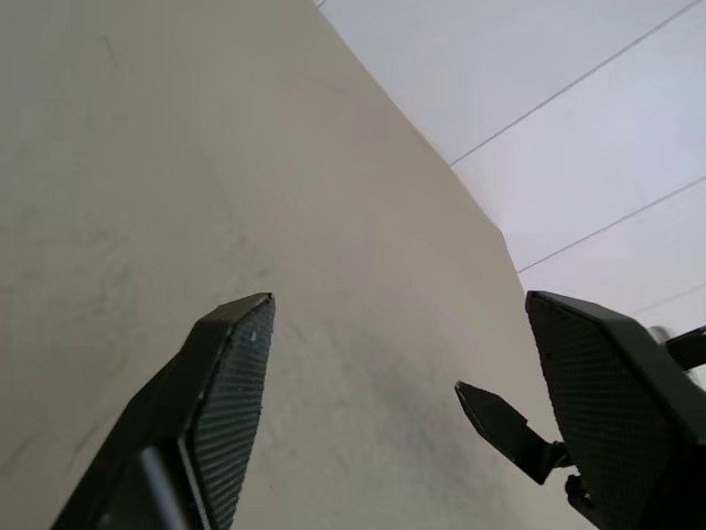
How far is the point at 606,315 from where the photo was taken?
3.03 inches

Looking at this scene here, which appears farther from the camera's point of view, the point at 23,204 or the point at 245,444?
the point at 23,204

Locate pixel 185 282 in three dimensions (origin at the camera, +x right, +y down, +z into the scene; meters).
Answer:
(-0.074, 0.005, 0.194)

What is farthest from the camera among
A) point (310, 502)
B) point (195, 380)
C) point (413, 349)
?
point (413, 349)

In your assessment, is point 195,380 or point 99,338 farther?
point 99,338

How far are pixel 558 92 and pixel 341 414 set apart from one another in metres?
0.732

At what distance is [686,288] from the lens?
1006mm

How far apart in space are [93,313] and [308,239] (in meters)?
0.160

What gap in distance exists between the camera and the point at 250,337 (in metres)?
0.085

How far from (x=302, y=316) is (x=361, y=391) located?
57 mm

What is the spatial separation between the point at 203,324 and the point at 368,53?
2.239 ft

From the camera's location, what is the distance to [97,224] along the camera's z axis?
17.4 cm

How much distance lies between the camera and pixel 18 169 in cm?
16.1

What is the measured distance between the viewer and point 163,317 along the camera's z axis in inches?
6.96

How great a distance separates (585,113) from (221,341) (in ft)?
2.869

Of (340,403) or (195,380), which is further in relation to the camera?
(340,403)

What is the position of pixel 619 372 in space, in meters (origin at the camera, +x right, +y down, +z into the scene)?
(0.042, 0.016, 0.068)

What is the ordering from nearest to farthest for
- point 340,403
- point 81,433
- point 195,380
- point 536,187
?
point 195,380 < point 81,433 < point 340,403 < point 536,187

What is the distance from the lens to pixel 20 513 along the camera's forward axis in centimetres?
11.3

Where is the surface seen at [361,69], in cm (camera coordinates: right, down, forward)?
(1.5, -31.4, 67.2)

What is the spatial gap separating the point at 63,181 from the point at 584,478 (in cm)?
19.9

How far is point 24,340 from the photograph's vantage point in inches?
5.30

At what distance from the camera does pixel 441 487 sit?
27.5 centimetres
